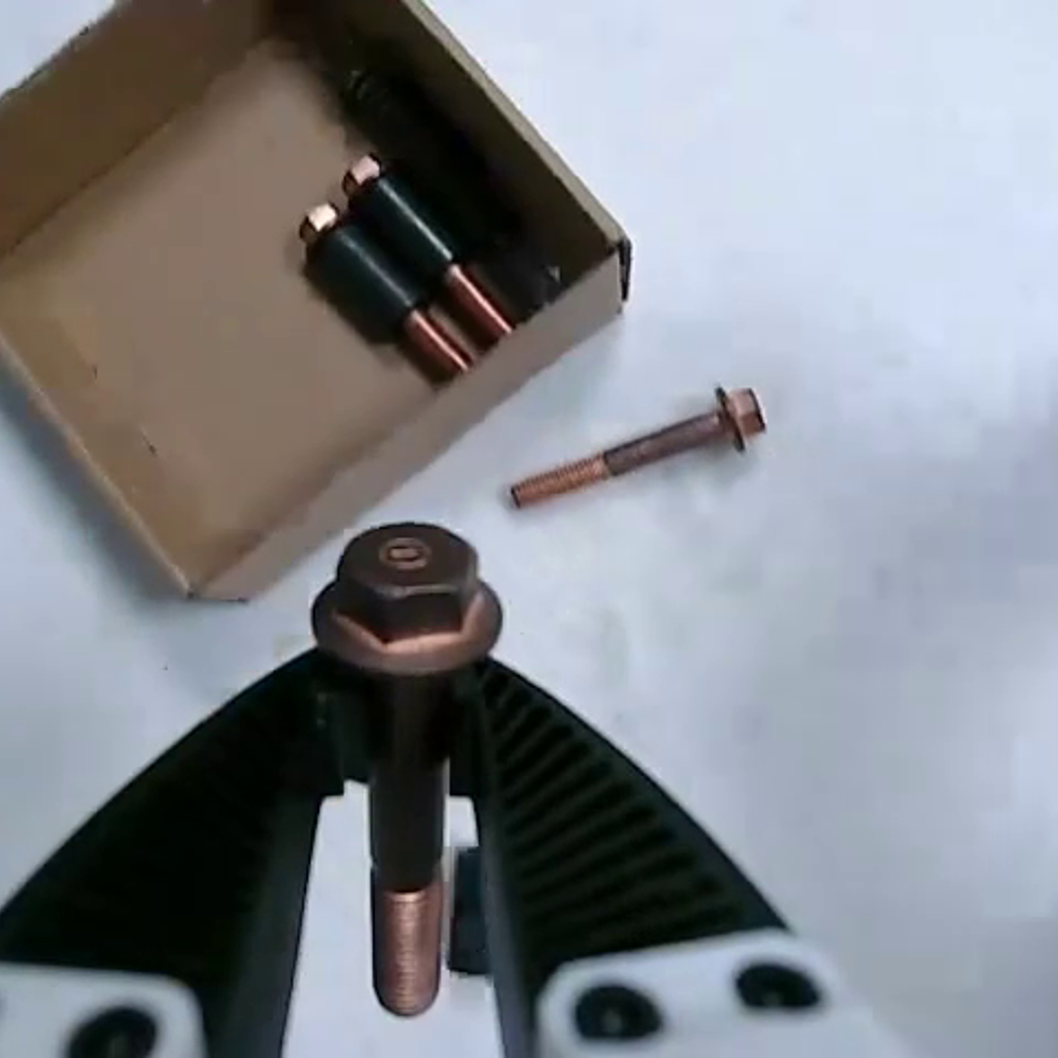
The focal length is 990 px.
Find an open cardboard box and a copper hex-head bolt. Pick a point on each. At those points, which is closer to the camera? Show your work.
Open cardboard box: at (122, 309), depth ≈ 33.1 cm
Copper hex-head bolt: at (408, 761), depth ≈ 12.8 cm
Comparison: 12.8 < 33.1
Answer: copper hex-head bolt
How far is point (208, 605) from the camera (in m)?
0.317
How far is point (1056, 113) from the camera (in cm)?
28.7
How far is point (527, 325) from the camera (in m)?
0.259
